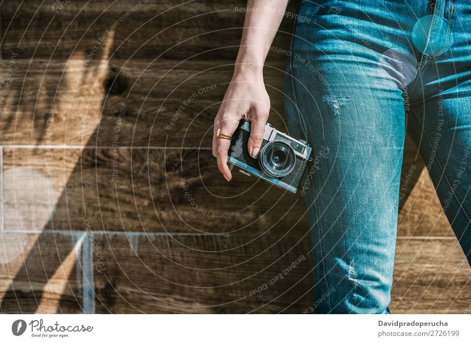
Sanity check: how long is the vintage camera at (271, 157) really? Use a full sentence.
The true length of the vintage camera at (271, 157), not its pixel size, is 12.7 cm.
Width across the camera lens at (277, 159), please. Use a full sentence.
The width of the camera lens at (277, 159) is 5.8 cm.
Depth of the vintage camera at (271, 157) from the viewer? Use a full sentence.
Relative to the camera, the vintage camera at (271, 157) sits at a depth of 71.8 cm.
